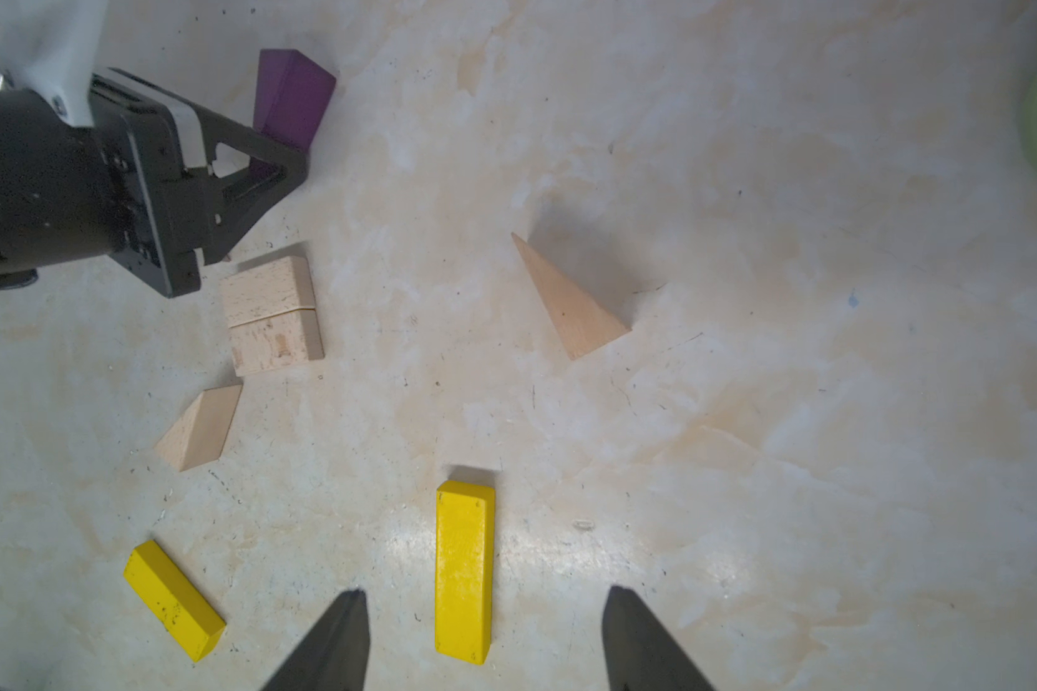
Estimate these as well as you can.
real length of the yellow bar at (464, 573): 3.6 inches
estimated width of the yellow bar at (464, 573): 1.3 inches
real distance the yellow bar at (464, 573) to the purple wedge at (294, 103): 10.0 inches
